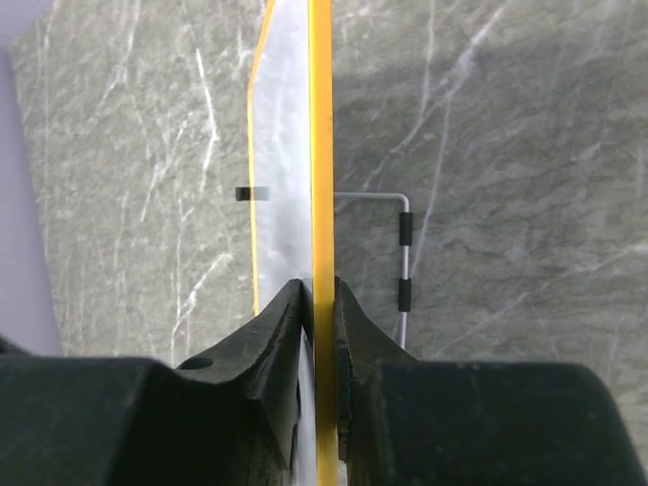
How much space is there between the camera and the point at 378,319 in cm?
34.4

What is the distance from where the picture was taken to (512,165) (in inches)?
10.73

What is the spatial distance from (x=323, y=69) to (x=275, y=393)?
84 millimetres

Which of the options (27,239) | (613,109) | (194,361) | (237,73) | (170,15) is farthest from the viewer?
(27,239)

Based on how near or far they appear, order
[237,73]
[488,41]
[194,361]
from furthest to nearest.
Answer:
[237,73] → [488,41] → [194,361]

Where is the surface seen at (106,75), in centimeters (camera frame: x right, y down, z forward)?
(-29.9, -22.0, 52.3)

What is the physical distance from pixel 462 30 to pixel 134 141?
415mm

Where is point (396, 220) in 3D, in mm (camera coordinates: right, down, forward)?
(52, -17, 324)

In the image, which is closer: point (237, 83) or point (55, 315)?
point (237, 83)

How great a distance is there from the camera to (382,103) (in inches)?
12.56

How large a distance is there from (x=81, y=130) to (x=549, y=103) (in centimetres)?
60.3

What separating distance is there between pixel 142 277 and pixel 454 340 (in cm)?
41.7

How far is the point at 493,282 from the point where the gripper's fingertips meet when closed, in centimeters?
18.7

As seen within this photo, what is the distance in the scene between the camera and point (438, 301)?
12.31 inches

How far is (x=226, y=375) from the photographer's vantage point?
64mm

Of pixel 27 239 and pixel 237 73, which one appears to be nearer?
pixel 237 73

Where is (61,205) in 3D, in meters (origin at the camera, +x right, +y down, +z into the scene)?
(-0.437, -0.058, 0.635)

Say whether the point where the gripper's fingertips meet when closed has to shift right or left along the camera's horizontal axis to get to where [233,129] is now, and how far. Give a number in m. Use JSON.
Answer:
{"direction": "left", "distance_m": 0.097}

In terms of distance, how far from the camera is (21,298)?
2.227 ft

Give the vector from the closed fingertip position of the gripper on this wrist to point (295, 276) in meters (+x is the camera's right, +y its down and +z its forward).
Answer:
(-0.009, -0.004, 0.010)

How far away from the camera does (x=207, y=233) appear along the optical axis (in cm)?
45.1

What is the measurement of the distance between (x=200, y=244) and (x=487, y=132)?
0.327 meters

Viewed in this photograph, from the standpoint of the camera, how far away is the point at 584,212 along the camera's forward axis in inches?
9.96

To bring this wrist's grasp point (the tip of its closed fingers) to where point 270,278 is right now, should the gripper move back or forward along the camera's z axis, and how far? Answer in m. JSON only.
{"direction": "forward", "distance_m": 0.108}

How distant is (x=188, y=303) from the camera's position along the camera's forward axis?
485mm

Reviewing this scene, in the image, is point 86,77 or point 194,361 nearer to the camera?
point 194,361

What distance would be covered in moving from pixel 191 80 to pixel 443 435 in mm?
477
